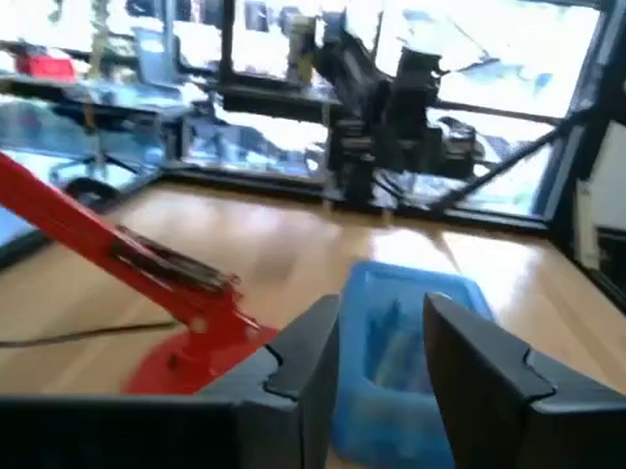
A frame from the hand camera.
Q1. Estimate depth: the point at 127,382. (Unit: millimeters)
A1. 326 mm

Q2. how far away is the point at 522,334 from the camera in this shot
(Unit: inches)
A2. 17.8 in

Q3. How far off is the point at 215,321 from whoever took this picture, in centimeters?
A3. 27.8 cm

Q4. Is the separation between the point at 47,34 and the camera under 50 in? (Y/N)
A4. N

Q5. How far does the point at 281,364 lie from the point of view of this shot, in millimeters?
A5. 68 mm

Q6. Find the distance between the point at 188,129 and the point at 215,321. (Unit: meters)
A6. 2.054 m

